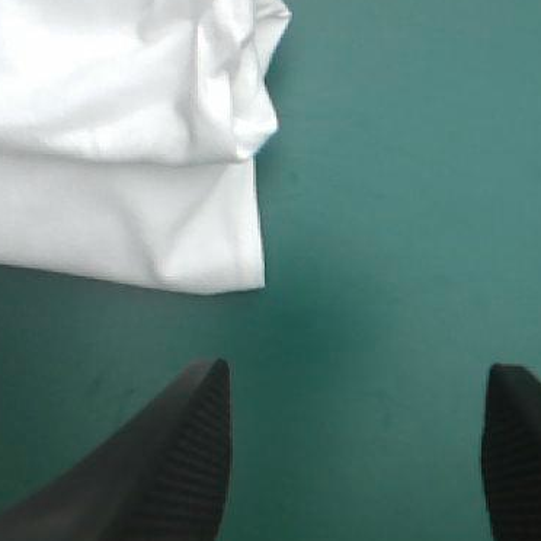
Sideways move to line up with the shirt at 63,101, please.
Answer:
9.8 cm to the left.
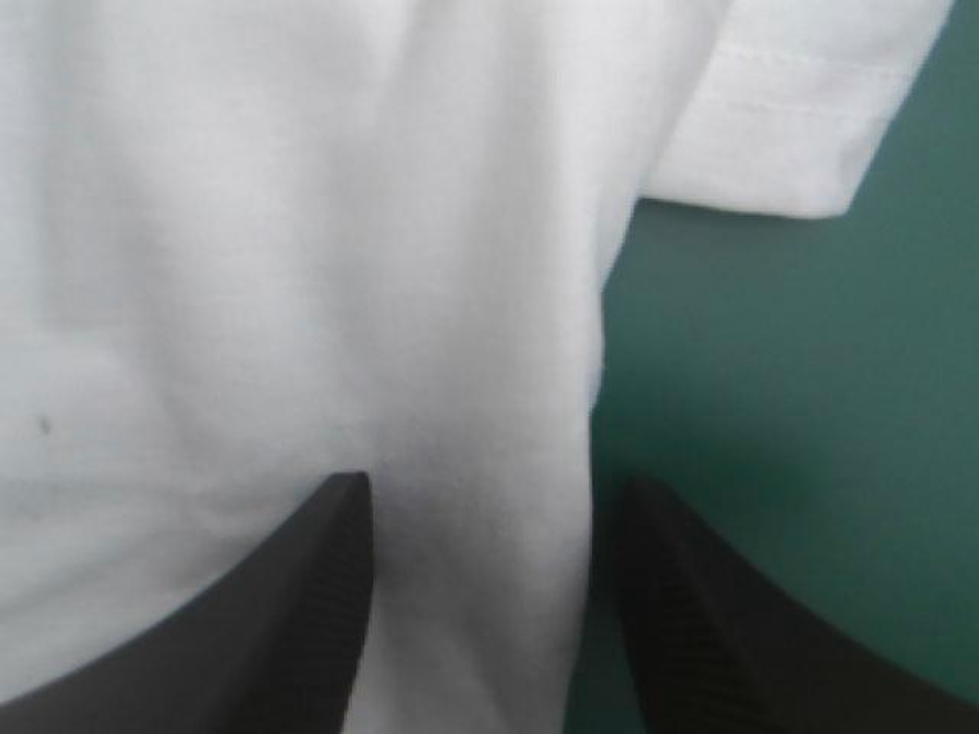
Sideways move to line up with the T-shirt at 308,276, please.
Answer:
3.0 cm to the left.
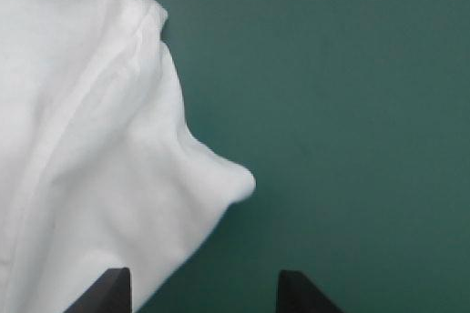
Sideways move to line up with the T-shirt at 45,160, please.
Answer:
6.5 cm to the left.
